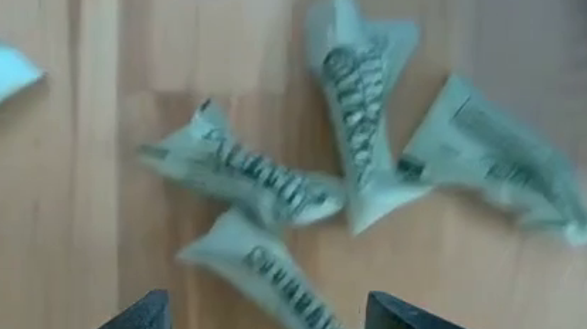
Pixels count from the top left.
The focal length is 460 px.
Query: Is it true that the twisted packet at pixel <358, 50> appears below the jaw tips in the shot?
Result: no
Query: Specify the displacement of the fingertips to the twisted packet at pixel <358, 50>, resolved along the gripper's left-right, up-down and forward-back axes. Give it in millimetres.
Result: right: 21, up: 57 and forward: 28
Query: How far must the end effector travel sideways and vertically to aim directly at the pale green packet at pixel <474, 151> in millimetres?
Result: right: 53 and up: 33
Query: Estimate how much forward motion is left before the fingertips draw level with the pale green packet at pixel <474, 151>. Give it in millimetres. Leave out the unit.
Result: 23
